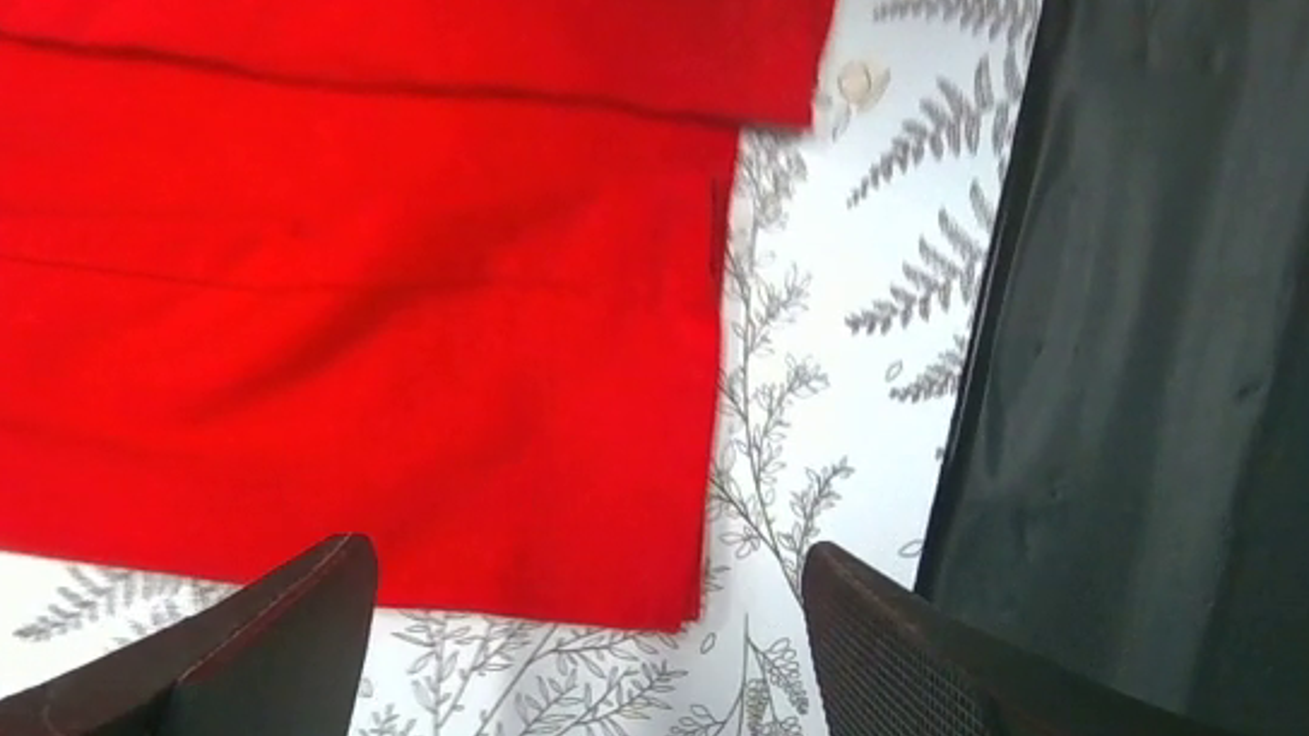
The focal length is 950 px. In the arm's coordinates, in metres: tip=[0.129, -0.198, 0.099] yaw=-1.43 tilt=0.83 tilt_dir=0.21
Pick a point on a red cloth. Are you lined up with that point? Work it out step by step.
Red cloth: pixel (285, 193)
Going straight down, the gripper lands at: (608, 503)
Gap right in the image ≈ -0.079 m
Gap up in the image ≈ 0.075 m
Image right, in the arm's axes = (cos(yaw), sin(yaw)) = (cos(-1.43), sin(-1.43)) = (0.140, -0.990)
Image up, in the arm's axes = (-sin(yaw), cos(yaw)) = (0.990, 0.140)
Move = gap right × image right + gap up × image up = -0.079 × (0.140, -0.990) + 0.075 × (0.990, 0.140) = (0.063, 0.089) m
Target = tip + move = (0.129, -0.198) + (0.063, 0.089) = (0.192, -0.109) m
Distance to move = √(0.063² + 0.089²) = 0.109 m
Lined up (within 0.02 m)? 0.109 ≥ 0.02, so no
